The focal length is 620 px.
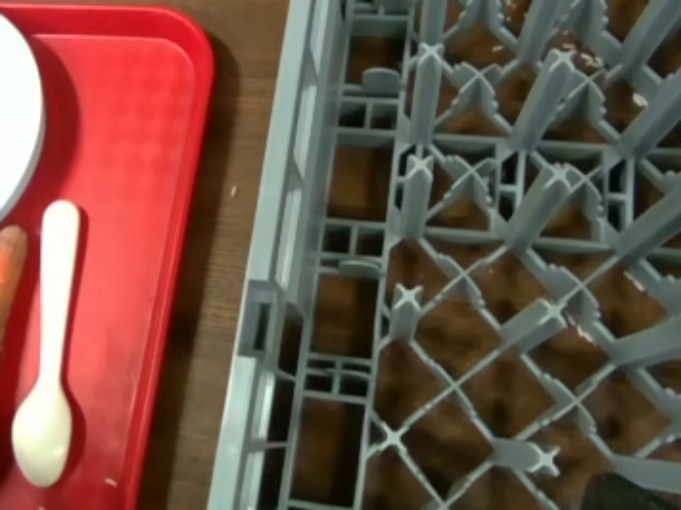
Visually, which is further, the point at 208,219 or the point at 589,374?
the point at 208,219

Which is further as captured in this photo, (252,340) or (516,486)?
(516,486)

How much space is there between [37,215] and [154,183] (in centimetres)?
7.4

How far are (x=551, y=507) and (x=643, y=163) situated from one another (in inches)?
6.84

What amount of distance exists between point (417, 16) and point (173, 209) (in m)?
0.17

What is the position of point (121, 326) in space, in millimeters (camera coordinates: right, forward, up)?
(-121, 333, -40)

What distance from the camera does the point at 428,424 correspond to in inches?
12.14

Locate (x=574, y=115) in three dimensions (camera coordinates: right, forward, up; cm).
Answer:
(12.1, 33.8, 7.2)

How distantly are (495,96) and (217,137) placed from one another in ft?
0.52

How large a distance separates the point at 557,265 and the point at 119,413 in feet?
0.79

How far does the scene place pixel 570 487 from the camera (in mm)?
296

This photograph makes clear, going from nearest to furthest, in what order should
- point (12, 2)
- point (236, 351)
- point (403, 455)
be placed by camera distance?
point (236, 351) < point (403, 455) < point (12, 2)

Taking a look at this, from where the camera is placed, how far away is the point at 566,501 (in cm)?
29.4

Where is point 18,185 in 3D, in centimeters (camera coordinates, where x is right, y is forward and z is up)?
(-18.7, 34.6, 4.1)

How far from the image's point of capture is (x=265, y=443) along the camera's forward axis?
250mm

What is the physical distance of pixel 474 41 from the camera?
1.188ft

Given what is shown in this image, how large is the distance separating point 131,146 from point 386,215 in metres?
0.16

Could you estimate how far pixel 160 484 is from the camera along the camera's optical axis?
31.0 centimetres

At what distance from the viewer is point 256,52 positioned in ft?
1.23

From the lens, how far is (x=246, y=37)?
37.9 centimetres

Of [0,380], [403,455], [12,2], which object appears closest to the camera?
[403,455]

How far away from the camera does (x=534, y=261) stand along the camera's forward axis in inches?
12.48
